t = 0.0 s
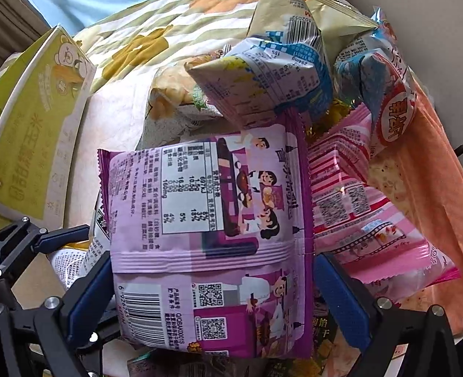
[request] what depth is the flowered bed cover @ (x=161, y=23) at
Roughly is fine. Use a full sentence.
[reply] The estimated depth of the flowered bed cover @ (x=161, y=23) from the camera is 0.68 m.
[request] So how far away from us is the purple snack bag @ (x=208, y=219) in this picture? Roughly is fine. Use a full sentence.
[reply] From the lens, the purple snack bag @ (x=208, y=219) is about 0.09 m away.
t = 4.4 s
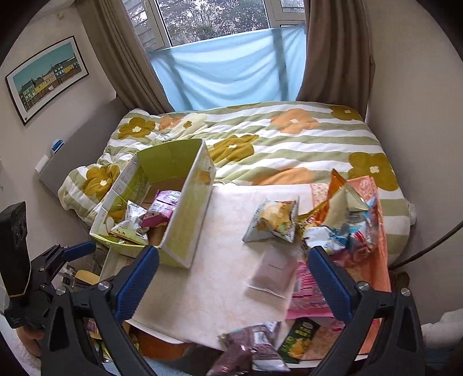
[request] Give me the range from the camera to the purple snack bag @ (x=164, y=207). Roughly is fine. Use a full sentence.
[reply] The camera depth at the purple snack bag @ (x=164, y=207) is 0.38 m.
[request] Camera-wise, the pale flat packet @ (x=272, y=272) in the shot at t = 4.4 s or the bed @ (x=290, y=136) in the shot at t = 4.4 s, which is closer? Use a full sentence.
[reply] Comparing the pale flat packet @ (x=272, y=272) in the shot at t = 4.4 s with the bed @ (x=290, y=136) in the shot at t = 4.4 s, the nearer to the camera is the pale flat packet.
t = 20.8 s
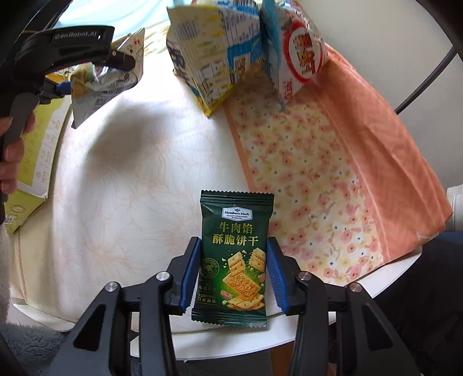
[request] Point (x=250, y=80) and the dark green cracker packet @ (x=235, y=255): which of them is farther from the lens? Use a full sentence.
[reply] Comparing how far point (x=250, y=80) and the dark green cracker packet @ (x=235, y=255) are from the camera, the farther is point (x=250, y=80).
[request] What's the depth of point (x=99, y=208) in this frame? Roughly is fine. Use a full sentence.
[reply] The range from the camera to point (x=99, y=208) is 0.15 m.
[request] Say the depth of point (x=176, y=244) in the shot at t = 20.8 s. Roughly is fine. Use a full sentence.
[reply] The distance from the camera to point (x=176, y=244) in the shot at t = 20.8 s is 0.14 m.
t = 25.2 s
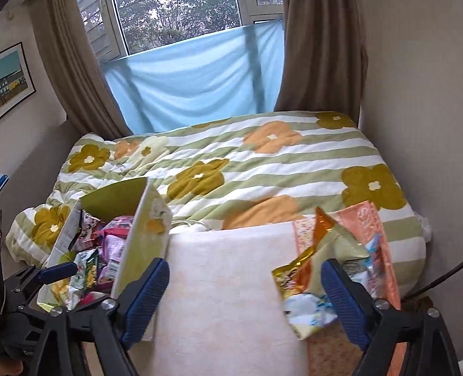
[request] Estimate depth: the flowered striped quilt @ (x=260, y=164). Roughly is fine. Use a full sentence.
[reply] By my estimate, the flowered striped quilt @ (x=260, y=164) is 0.87 m from the camera.
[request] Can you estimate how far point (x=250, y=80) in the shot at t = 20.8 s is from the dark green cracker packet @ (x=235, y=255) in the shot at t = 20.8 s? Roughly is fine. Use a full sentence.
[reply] Between the dark green cracker packet @ (x=235, y=255) in the shot at t = 20.8 s and point (x=250, y=80) in the shot at t = 20.8 s, the distance is 0.19 m.
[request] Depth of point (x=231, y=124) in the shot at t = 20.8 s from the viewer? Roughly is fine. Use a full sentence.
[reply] The camera depth at point (x=231, y=124) in the shot at t = 20.8 s is 0.16 m.
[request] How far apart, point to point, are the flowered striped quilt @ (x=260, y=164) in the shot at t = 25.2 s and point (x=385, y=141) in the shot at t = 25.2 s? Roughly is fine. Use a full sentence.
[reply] The Euclidean distance from the flowered striped quilt @ (x=260, y=164) in the shot at t = 25.2 s to point (x=385, y=141) in the shot at t = 25.2 s measures 0.72 m.
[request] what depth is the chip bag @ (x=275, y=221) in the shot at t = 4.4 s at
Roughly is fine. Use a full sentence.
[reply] The chip bag @ (x=275, y=221) in the shot at t = 4.4 s appears at a camera distance of 0.33 m.
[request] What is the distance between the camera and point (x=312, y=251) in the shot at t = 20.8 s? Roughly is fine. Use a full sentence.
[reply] The distance between the camera and point (x=312, y=251) in the shot at t = 20.8 s comes out to 0.13 m.
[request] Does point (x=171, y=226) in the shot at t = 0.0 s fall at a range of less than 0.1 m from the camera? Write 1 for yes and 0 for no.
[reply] 1
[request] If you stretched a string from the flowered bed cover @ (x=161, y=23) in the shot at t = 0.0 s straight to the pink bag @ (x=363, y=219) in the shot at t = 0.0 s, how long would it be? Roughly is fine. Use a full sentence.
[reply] The distance from the flowered bed cover @ (x=161, y=23) in the shot at t = 0.0 s to the pink bag @ (x=363, y=219) in the shot at t = 0.0 s is 0.94 m.
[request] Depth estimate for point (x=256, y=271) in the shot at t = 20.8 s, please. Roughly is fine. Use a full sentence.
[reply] Point (x=256, y=271) in the shot at t = 20.8 s is at a depth of 0.11 m.
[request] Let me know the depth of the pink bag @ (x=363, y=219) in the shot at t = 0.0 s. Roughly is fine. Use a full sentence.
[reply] The camera sees the pink bag @ (x=363, y=219) in the shot at t = 0.0 s at a depth of 0.10 m.
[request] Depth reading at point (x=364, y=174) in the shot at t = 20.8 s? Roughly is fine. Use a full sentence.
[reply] Point (x=364, y=174) in the shot at t = 20.8 s sits 0.14 m from the camera.
